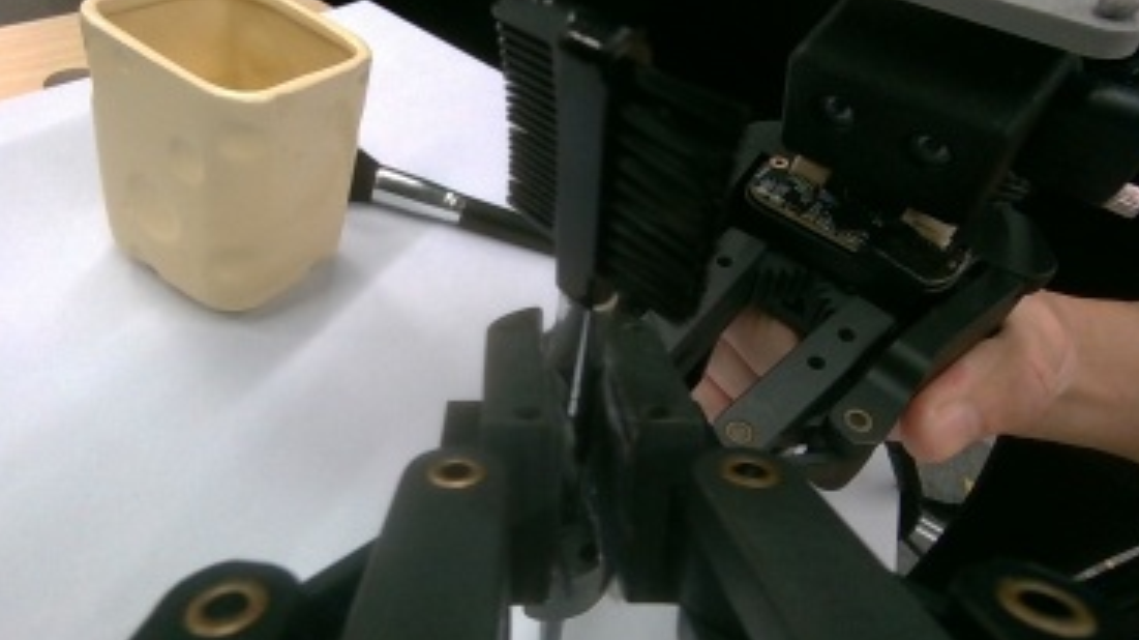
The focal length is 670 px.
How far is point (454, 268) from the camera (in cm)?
36.1
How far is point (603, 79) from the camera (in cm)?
7.5
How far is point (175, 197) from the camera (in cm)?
24.9
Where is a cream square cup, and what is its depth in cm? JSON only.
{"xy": [190, 85], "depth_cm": 21.7}
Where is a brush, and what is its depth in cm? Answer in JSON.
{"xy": [386, 187], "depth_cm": 36.9}
